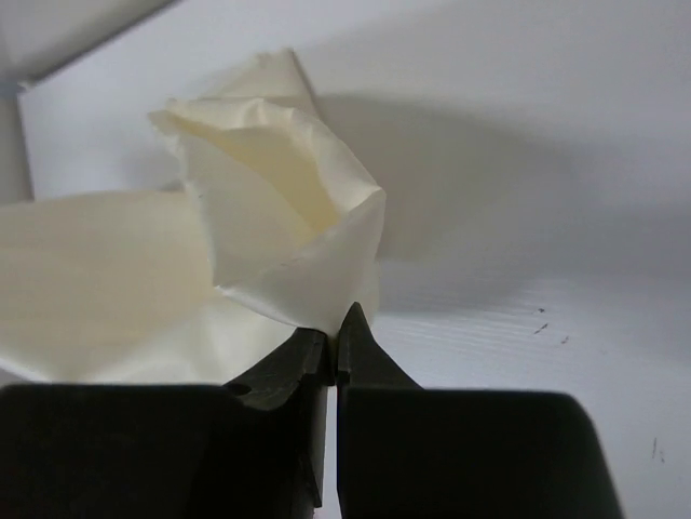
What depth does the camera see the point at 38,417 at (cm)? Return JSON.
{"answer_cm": 3.2}
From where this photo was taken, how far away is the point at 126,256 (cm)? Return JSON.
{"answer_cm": 33.3}
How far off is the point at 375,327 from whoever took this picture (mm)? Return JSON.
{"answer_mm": 333}
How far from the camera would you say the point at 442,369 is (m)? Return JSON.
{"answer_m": 0.306}
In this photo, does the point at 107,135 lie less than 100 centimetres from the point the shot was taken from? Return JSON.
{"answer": true}
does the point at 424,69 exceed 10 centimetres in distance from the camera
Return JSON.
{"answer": true}
